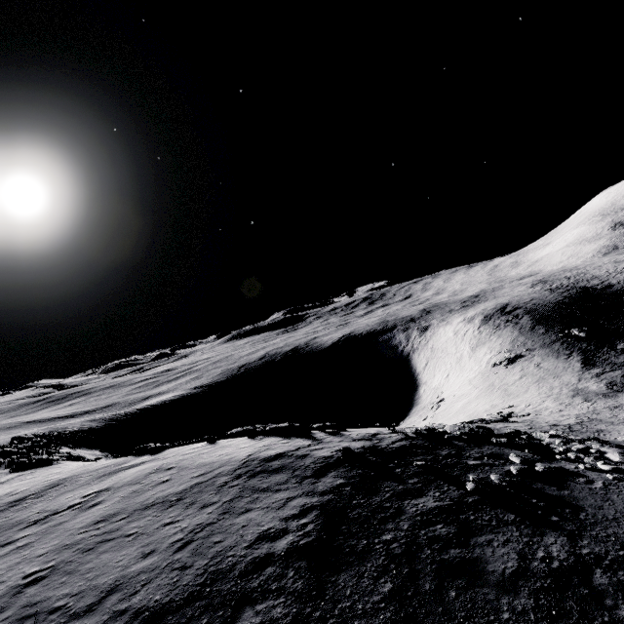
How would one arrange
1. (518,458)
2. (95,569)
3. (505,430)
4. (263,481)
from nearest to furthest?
(95,569), (263,481), (518,458), (505,430)

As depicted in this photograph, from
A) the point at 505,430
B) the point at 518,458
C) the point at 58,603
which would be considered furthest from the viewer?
the point at 505,430

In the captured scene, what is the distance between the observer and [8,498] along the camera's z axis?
18.9 m

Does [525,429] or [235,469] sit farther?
[525,429]

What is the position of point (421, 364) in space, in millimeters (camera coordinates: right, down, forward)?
(27048, 12863, 76938)

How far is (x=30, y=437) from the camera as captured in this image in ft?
148

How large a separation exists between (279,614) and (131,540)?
677 centimetres

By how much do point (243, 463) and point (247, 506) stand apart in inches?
143

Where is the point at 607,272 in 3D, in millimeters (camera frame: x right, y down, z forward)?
(72496, -9674, 76438)

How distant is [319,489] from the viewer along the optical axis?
1262cm

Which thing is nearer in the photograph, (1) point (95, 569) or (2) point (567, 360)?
(1) point (95, 569)

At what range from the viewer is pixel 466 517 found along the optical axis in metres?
10.6

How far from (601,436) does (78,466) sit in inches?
1432

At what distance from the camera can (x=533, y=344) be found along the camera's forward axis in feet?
177

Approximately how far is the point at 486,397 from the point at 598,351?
17136 mm

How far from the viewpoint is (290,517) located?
11109 millimetres

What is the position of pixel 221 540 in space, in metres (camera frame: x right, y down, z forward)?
(-2.98, 7.56, 10.31)

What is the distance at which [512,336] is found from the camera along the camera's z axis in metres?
59.1

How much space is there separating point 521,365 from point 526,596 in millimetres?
51899

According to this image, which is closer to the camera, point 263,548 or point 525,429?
point 263,548

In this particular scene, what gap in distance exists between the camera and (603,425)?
23.4 m

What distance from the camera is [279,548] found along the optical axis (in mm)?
9672

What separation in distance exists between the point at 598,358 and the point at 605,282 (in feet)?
122
